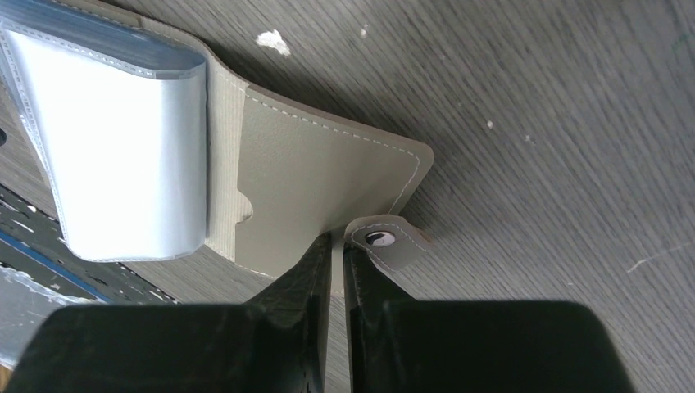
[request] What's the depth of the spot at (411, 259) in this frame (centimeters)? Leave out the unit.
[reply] 13.7
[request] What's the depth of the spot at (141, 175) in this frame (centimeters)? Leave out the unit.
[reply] 12.1
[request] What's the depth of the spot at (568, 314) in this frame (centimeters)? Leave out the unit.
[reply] 3.4
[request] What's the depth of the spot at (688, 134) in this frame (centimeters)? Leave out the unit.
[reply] 9.1
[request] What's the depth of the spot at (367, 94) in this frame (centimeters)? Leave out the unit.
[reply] 10.6
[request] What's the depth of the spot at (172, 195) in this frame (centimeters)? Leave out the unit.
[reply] 12.8
